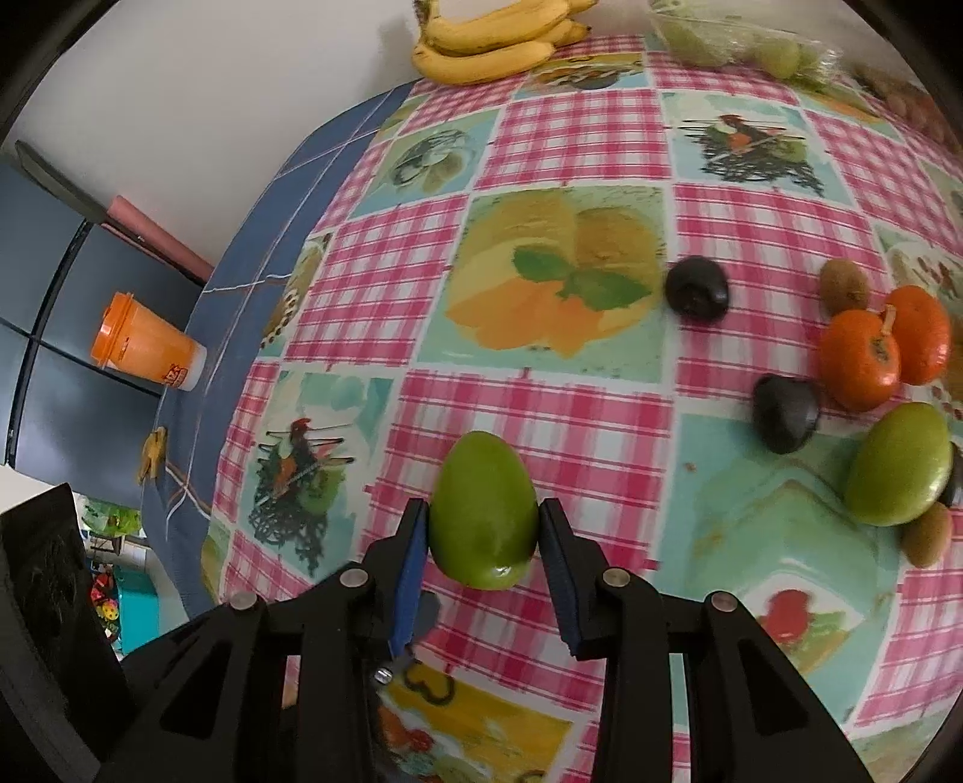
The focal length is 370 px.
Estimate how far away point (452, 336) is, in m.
0.176
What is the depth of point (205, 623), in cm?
5.3
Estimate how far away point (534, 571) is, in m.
0.127
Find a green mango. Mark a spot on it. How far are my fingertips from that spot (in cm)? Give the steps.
Where the fingertips would meet: pixel (482, 515), depth ≈ 12.9 cm
Green mango: pixel (483, 520), depth ≈ 10.5 cm
Ahead = object depth - fingertip depth = 10.5 - 12.9 = -2.4 cm
Right of the fingertips ≈ 0.0 cm
Down from the fingertips ≈ -0.5 cm
Total distance = sqrt(ahead^2 + right^2 + down^2) = sqrt((-2.4)^2 + 0.0^2 + (-0.5)^2) = 2.5 cm
